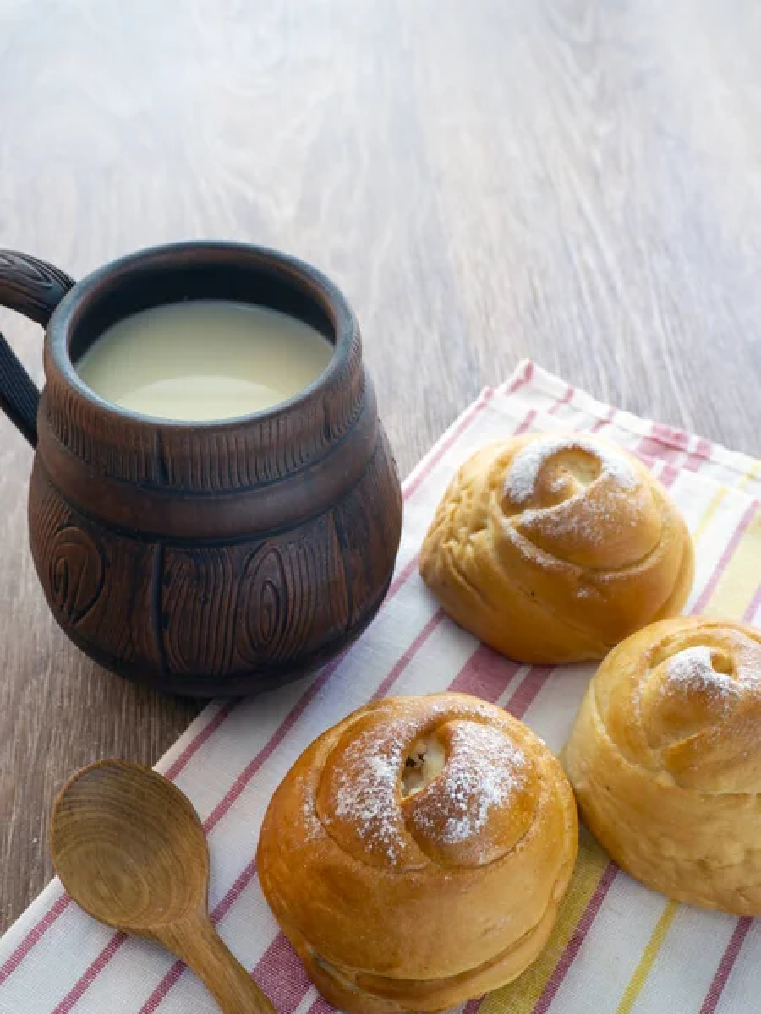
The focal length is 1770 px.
(1) Is the sweet bun at pixel x=420, y=852 or the golden baked bun at pixel x=555, y=548 the nearer one? Reply in plain English.
Solution: Closer: the sweet bun
(2) The sweet bun at pixel x=420, y=852 — how wide is it in reality? Report lengths in millimetres. Reply in plain English.
Solution: It's about 83 mm across.
(3) Set the gripper width for the golden baked bun at pixel x=555, y=548: how wide is it? Report lengths in millimetres. Reply in plain English.
Solution: About 78 mm.
